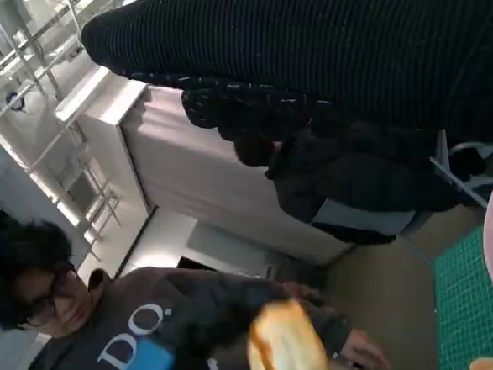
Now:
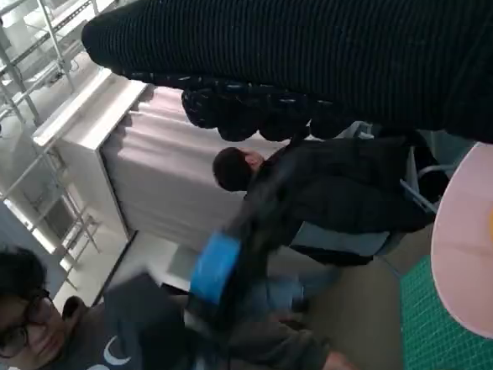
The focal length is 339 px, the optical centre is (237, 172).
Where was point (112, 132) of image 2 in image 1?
[132, 107]
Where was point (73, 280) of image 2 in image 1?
[96, 252]
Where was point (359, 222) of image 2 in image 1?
[385, 200]
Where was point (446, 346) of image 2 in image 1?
[489, 331]
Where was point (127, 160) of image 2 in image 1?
[147, 136]
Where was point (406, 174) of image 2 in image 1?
[437, 152]
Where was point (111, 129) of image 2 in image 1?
[131, 105]
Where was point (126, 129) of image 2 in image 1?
[145, 104]
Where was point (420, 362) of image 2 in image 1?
[457, 346]
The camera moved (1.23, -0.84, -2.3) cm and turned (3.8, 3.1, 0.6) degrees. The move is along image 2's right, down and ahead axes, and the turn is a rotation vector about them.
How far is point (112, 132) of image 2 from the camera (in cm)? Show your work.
Same point in image 1: (132, 107)
Lens distortion: small
With the camera's turn undone = (132, 107) rotated by (-3.8, -3.1, -0.6) degrees = (112, 130)
Parallax in y = 130 - 132 = -2 px, too small to triangulate
Depth by eye: about 323.7 cm
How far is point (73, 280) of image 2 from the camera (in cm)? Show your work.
Same point in image 1: (96, 252)
Lens distortion: small
With the camera's turn undone = (96, 252) rotated by (-3.8, -3.1, -0.6) degrees = (72, 280)
Parallax in x = 72 - 73 = -1 px, too small to triangulate
Depth by eye: about 434.9 cm
